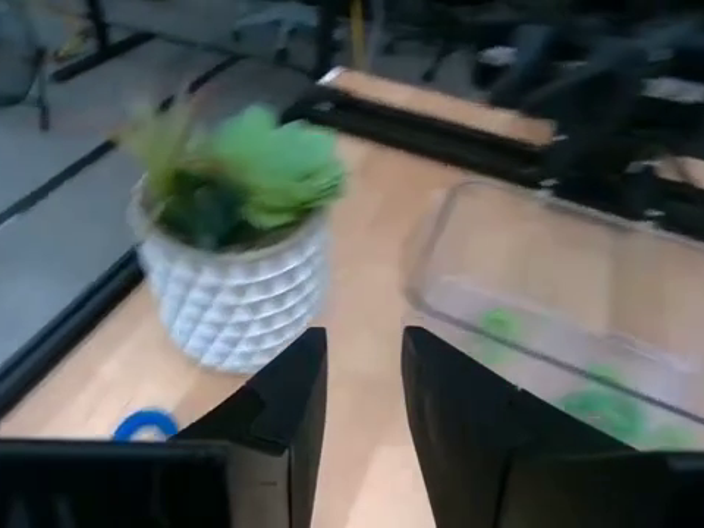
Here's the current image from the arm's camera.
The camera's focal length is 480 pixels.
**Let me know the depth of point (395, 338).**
39.7 cm

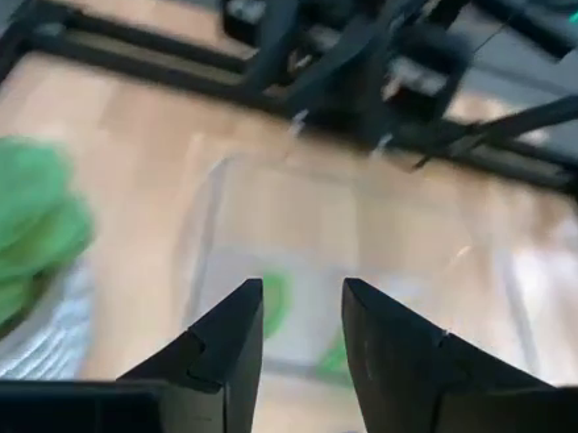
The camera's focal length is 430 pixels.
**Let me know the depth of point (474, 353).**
6.7 cm

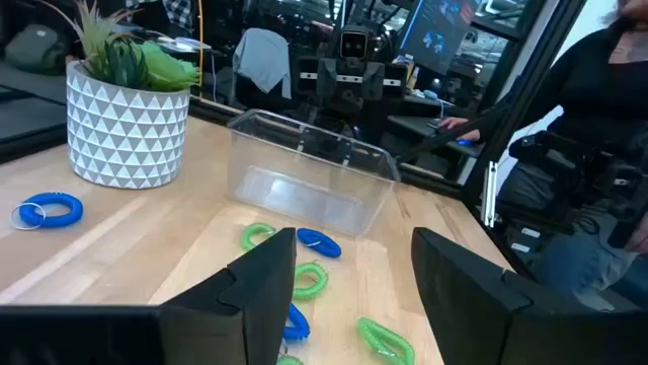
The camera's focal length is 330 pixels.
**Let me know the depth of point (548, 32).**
63.3 cm

